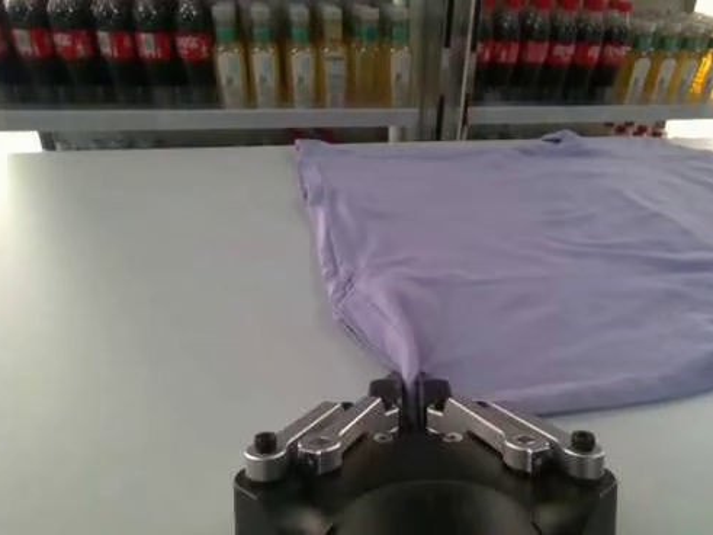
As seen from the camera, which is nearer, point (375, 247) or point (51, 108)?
point (375, 247)

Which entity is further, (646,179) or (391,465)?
(646,179)

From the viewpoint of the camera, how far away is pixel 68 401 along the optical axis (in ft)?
0.746

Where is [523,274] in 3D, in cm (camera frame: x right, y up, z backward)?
(11.1, -0.4, -31.0)

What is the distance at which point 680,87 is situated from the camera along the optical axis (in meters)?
1.176

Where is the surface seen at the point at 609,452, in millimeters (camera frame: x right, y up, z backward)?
(126, -92, -228)

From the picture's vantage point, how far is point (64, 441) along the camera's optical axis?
0.208m

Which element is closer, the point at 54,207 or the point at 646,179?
the point at 54,207

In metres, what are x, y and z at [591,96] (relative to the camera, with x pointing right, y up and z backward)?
(0.592, 0.429, -1.166)

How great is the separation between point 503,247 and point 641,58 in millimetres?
1090

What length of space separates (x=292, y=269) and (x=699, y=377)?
0.831ft

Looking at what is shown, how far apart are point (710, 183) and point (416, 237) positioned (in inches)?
14.58

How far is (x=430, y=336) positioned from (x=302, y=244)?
0.137 meters

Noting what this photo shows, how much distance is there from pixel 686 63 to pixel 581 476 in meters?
1.368

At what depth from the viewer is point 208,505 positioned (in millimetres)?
184

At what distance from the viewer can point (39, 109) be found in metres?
0.944

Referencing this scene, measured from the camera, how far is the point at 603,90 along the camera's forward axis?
1.160m

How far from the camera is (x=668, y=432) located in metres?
0.239

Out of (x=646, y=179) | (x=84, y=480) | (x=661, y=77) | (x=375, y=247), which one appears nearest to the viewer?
(x=84, y=480)

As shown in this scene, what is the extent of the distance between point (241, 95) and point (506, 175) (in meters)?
0.696

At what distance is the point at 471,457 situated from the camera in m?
0.168

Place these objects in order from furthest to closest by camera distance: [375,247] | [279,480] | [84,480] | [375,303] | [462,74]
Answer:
[462,74]
[375,247]
[375,303]
[84,480]
[279,480]

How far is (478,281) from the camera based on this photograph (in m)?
0.300
